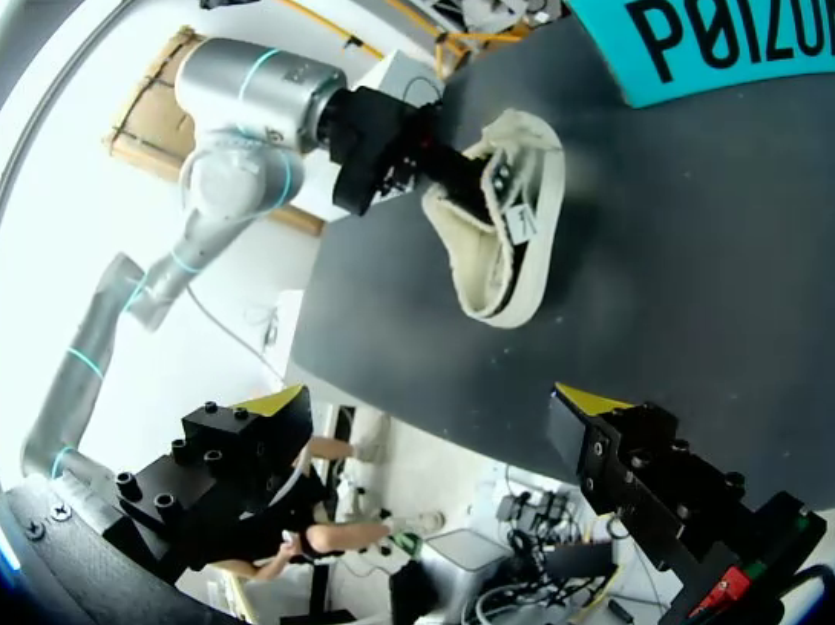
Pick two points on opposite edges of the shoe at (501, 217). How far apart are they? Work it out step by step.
Physical size ≈ 14.0 cm
Edges: (421, 202), (555, 228)
Apparent size = sqrt((555 - 421)^2 + (228 - 202)^2) = 136 px
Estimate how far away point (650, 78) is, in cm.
22.8
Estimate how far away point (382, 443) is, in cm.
153.5
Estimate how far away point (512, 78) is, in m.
0.463
